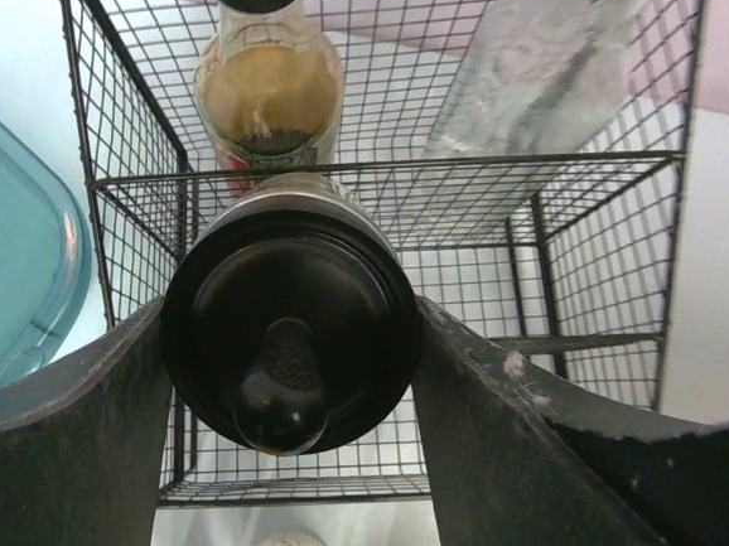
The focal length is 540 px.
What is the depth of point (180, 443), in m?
0.374
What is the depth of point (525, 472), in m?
0.072
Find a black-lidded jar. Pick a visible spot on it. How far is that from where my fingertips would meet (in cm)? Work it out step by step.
Where the fingertips would meet: pixel (292, 308), depth ≈ 14.9 cm
Black-lidded jar: pixel (291, 313), depth ≈ 12.5 cm
Ahead = object depth − fingertip depth = 12.5 − 14.9 = -2.4 cm
Right of the fingertips ≈ 0.0 cm
Down from the fingertips ≈ -0.2 cm
Distance = √(ahead² + right² + down²) = √((-2.4)² + 0.0² + (-0.2)²) = 2.4 cm
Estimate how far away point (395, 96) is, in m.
0.448
